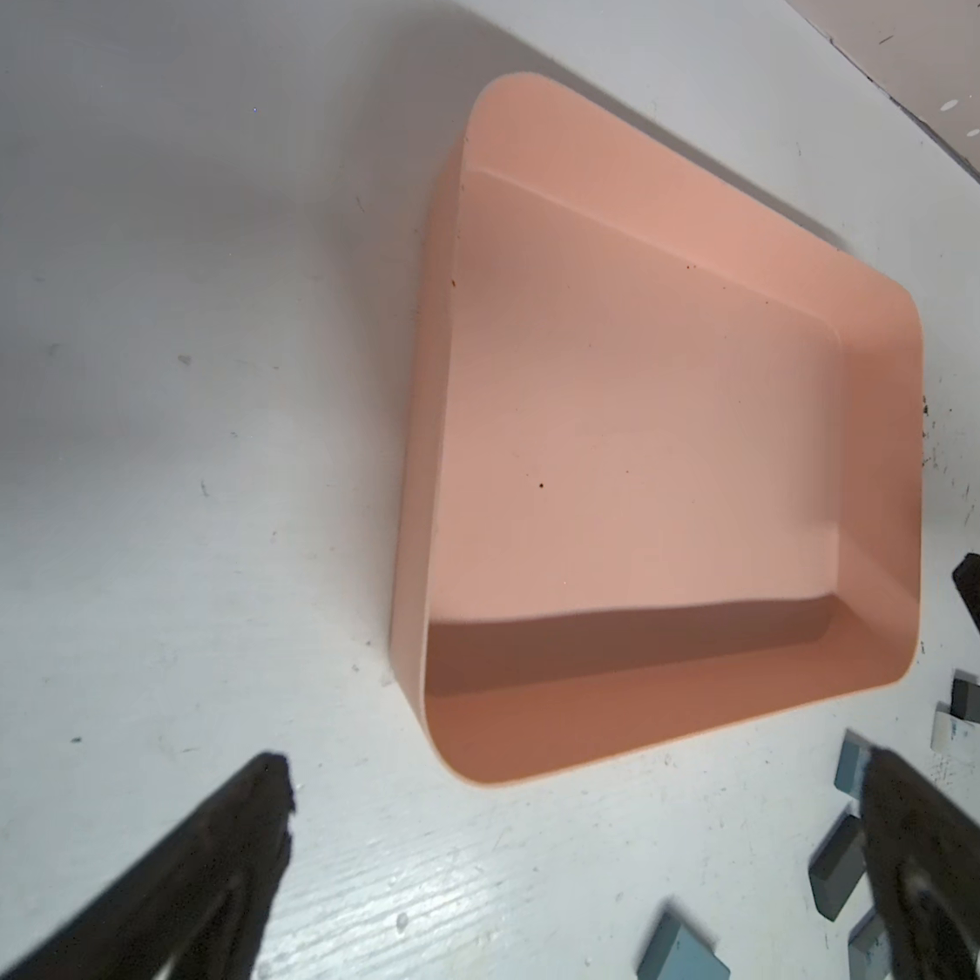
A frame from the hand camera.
[request] From the camera's view, which side of the blue-grey eraser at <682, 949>, left or right, is nearer to the gripper?
[reply] left
[request] After a pan to centre the salmon-pink storage box at <665, 491> that goes twice as far as needed, on which side of centre does the salmon-pink storage box at <665, 491> end up, right or left?
[reply] left
[request] Suppose the blue-grey eraser was the goal and the gripper had been traveling to the left as the camera sees it. Has it overshot or stopped short?
[reply] overshot
